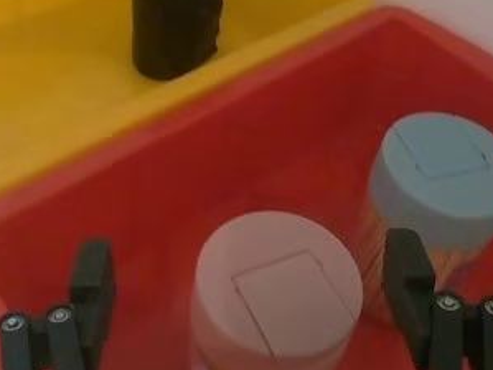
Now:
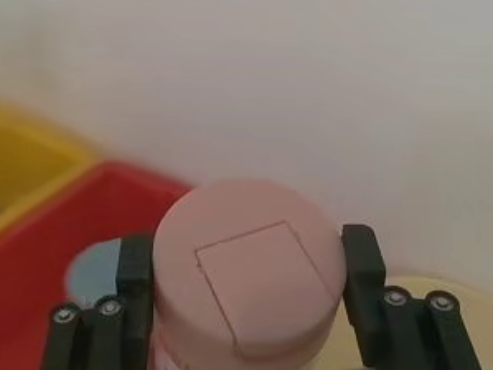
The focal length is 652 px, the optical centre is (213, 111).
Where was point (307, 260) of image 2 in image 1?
moved
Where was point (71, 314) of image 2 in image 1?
on the gripper
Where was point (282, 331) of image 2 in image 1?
moved
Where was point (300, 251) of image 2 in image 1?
moved
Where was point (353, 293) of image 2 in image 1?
on the gripper
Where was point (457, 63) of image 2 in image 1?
out of view
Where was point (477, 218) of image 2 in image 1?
out of view
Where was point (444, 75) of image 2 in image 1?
out of view
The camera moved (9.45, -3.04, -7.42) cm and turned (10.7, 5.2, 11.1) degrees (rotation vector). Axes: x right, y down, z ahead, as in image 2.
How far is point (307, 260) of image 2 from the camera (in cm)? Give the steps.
In image 1: it moved, so can't triangulate
Depth ≈ 15.7 cm
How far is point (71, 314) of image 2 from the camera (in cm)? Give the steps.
In image 1: it moves with the camera, so can't triangulate
Depth ≈ 14.6 cm
